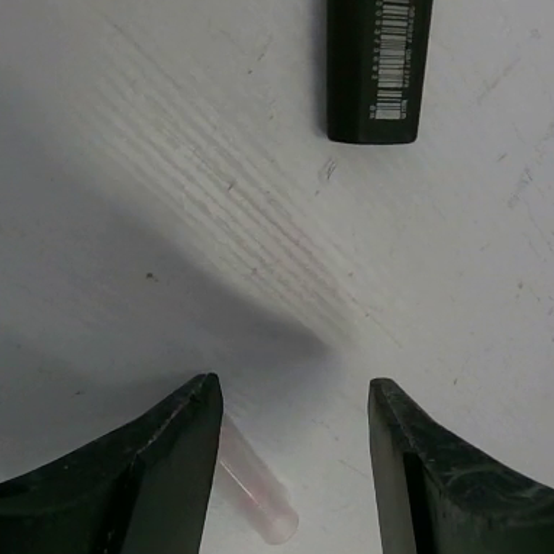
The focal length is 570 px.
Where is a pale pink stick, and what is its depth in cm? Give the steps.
Location: (247, 480)
Opposite edges: (231, 498), (268, 468)
Apparent span = sqrt((268 - 231)^2 + (498 - 468)^2) = 48 px
Real span: about 1.4 cm
Distance = focal length * real span / apparent span = 570 * 1.4 / 48 = 16.6 cm
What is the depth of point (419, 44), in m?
0.13
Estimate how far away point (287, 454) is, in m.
0.17
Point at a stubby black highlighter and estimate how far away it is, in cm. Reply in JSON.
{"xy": [376, 9], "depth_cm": 12.4}
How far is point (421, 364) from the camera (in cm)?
17.9
